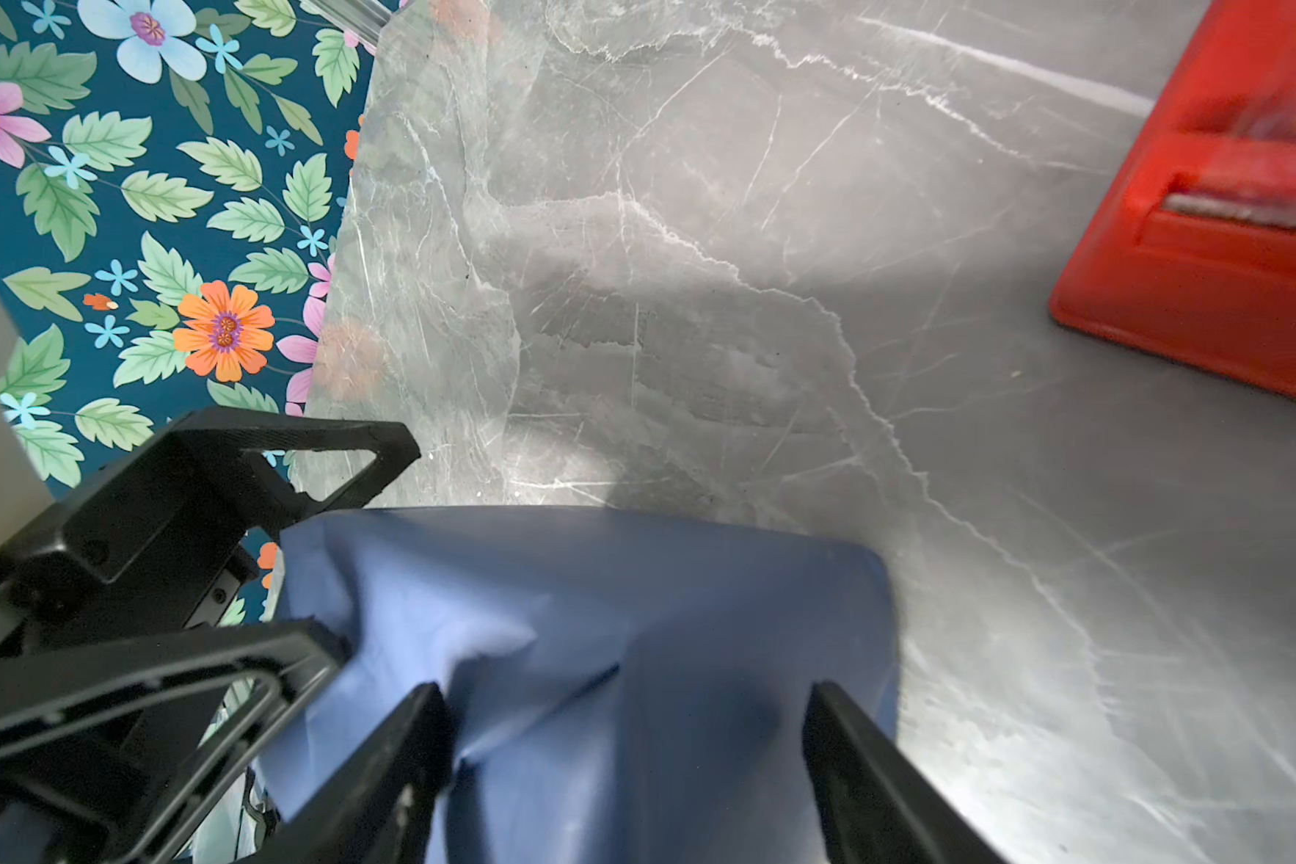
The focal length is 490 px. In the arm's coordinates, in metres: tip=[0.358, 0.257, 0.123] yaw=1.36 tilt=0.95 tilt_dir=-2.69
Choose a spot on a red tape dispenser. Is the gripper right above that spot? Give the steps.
Red tape dispenser: at (1199, 228)
Going straight down, the gripper lands at: (618, 707)
Gap right in the image: about 0.096 m
Gap up in the image: about 0.078 m
Image right, in the arm's axes = (cos(yaw), sin(yaw)) = (cos(1.36), sin(1.36)) = (0.209, 0.978)
Image up, in the arm's axes = (-sin(yaw), cos(yaw)) = (-0.978, 0.209)
Move = gap right * image right + gap up * image up = 0.096 * (0.209, 0.978) + 0.078 * (-0.978, 0.209) = (-0.056, 0.110) m
Goal = tip + move = (0.358, 0.257) + (-0.056, 0.110) = (0.302, 0.367) m
Length of the move = sqrt((-0.056)^2 + 0.110^2) = 0.123 m
Lined up (within 0.02 m)? 0.123 >= 0.02, so no
